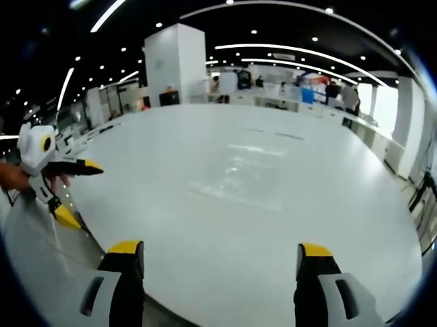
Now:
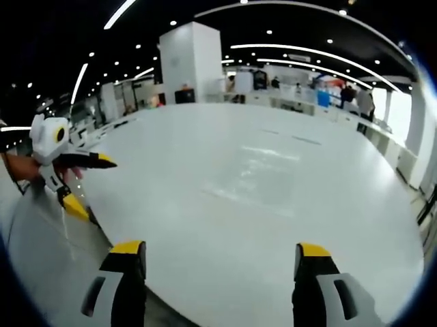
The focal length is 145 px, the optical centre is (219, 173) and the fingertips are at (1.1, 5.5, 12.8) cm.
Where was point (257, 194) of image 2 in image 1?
[244, 191]
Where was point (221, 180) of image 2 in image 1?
[207, 179]
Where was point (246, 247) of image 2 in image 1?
[237, 244]
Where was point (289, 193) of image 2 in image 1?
[276, 188]
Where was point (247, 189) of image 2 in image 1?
[233, 185]
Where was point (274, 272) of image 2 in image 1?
[270, 270]
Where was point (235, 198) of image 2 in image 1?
[222, 195]
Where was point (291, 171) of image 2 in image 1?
[277, 167]
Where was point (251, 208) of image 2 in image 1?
[238, 204]
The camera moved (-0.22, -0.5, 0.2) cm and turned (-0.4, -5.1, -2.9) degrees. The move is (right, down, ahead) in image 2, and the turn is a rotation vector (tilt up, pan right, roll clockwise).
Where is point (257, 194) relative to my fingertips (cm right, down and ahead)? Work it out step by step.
In image 1: (244, 191)
Lens distortion: small
With the camera's turn undone = (244, 191) rotated by (0.4, 5.1, 2.9) degrees = (257, 192)
Parallax in y = 192 − 194 = -2 px, too small to triangulate
Estimated depth ≈ 25.7 cm
Right of the camera ≈ 7.1 cm
Down from the camera ≈ 3.9 cm
Offset = (right, down, depth) − fingertips = (7.1, 3.9, 25.7) − (1.1, 5.5, 12.8) = (6.0, -1.6, 12.9) cm
Would closing now pinch that exact spot? no
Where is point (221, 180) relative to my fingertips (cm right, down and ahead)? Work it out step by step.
In image 1: (207, 179)
Lens distortion: small
With the camera's turn undone = (207, 179) rotated by (0.4, 5.1, 2.9) degrees = (220, 178)
Parallax in y = 178 − 180 = -2 px, too small to triangulate
Estimated depth ≈ 29.5 cm
Right of the camera ≈ 0.5 cm
Down from the camera ≈ 1.6 cm
Offset = (right, down, depth) − fingertips = (0.5, 1.6, 29.5) − (1.1, 5.5, 12.8) = (-0.6, -3.9, 16.7) cm
Would closing now pinch that exact spot? no
